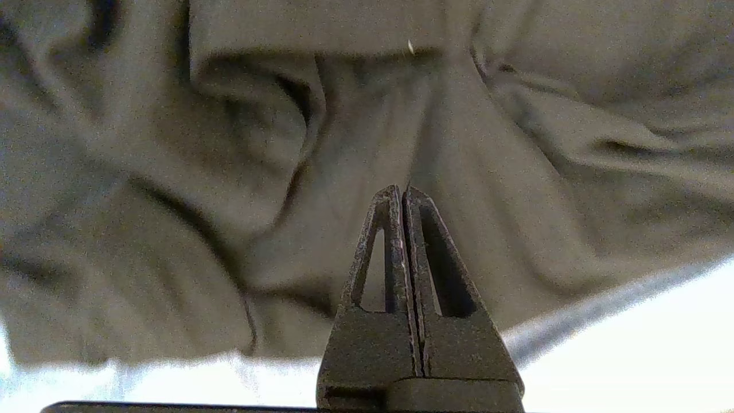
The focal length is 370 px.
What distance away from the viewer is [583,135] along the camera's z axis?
18.5 cm

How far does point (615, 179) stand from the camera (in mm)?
194

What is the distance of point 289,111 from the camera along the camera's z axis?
17.3 cm

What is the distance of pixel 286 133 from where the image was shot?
0.174 metres

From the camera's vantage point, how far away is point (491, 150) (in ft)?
0.594

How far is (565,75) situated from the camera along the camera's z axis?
18.7 cm

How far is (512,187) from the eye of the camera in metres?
0.186

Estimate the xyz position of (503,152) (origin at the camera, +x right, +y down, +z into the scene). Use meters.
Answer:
(0.065, -0.029, 0.182)

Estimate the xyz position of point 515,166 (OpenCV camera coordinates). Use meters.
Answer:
(0.072, -0.022, 0.184)

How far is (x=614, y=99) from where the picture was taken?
19.4cm

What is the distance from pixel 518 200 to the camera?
18.7 cm

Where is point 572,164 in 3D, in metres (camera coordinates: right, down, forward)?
(0.106, -0.024, 0.196)
